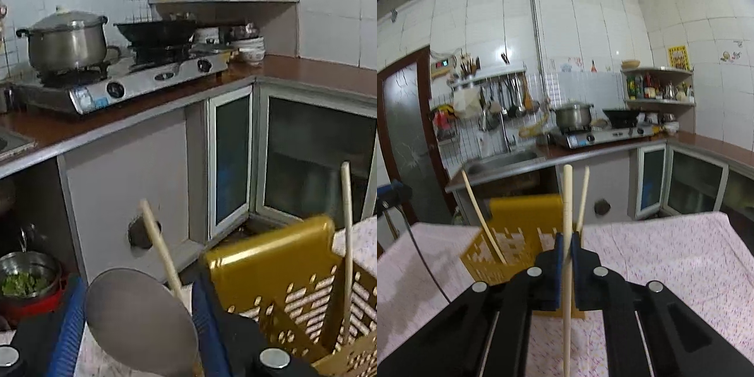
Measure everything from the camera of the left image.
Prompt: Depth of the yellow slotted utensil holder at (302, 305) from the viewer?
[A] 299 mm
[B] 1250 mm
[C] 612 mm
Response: A

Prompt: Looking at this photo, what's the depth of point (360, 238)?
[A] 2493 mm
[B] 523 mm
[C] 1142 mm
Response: B

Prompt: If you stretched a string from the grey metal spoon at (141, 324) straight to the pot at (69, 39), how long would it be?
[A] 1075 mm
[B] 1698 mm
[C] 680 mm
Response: A

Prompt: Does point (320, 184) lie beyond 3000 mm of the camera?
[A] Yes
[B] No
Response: B

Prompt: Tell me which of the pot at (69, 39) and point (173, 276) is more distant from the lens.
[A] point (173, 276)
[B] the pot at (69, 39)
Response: B

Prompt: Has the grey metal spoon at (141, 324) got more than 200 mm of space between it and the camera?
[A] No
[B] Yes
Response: A

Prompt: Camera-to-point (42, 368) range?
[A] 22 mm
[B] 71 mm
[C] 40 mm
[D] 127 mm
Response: B

